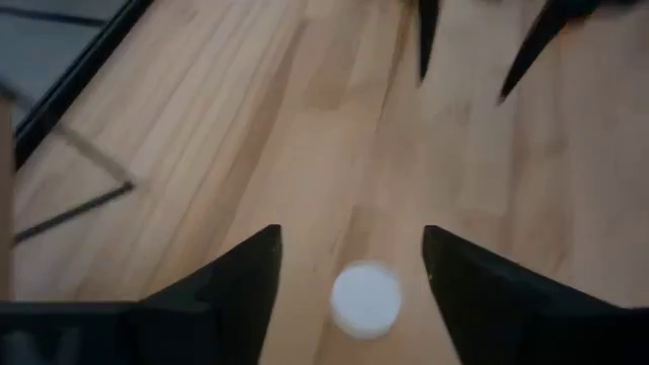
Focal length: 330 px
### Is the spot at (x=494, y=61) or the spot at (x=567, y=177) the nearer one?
the spot at (x=567, y=177)

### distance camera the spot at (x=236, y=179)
341 millimeters

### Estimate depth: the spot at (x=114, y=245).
319 millimeters

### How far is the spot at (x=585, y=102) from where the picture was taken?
347 millimeters

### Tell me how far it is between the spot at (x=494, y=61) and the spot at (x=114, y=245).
462 millimeters

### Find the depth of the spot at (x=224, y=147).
363 millimeters

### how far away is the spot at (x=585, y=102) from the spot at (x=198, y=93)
440 millimeters

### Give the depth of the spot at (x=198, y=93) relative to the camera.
405 millimeters

